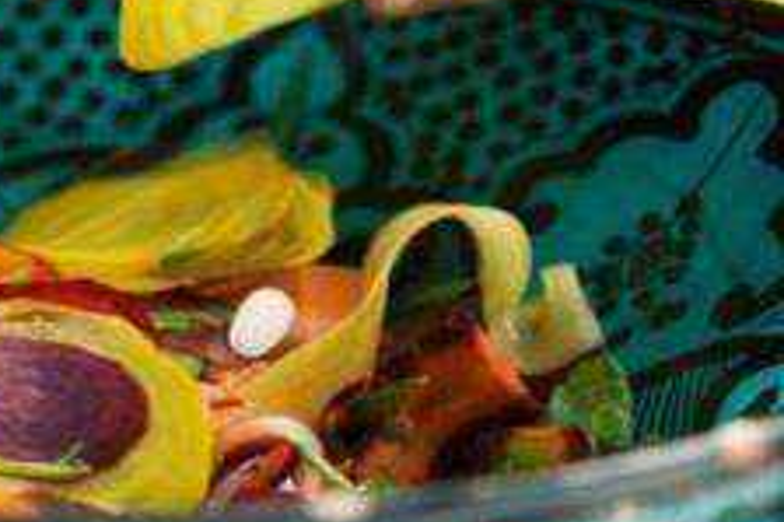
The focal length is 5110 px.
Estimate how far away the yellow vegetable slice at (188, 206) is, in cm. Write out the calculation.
Opposite edges: (7, 242), (331, 187)
Physical size ≈ 7.0 cm
Size in pixels = sqrt((331 - 7)^2 + (242 - 187)^2) = 329 px
Depth = focal length * physical size / size in pixels = 5110 * 7.0 / 329 = 108.7 cm
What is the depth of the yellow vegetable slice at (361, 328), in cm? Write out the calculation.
Opposite edges: (237, 382), (529, 242)
Physical size ≈ 6.2 cm
Size in pixels = sqrt((529 - 237)^2 + (382 - 242)^2) = 324 px
Depth = focal length * physical size / size in pixels = 5110 * 6.2 / 324 = 97.8 cm
